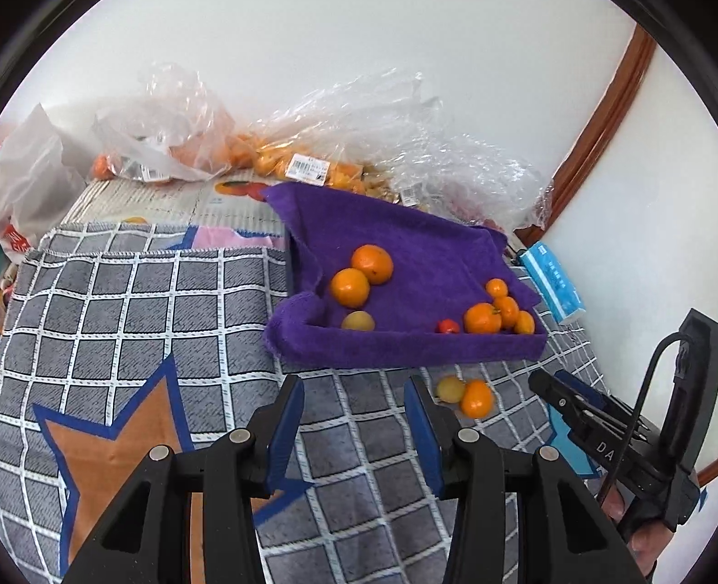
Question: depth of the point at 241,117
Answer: It's 351 millimetres away.

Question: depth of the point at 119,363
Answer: It's 137 millimetres away.

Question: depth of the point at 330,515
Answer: It's 130 millimetres away.

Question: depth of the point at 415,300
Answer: It's 293 millimetres away.

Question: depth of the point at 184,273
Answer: It's 206 millimetres away.

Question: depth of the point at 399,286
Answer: It's 297 millimetres away.

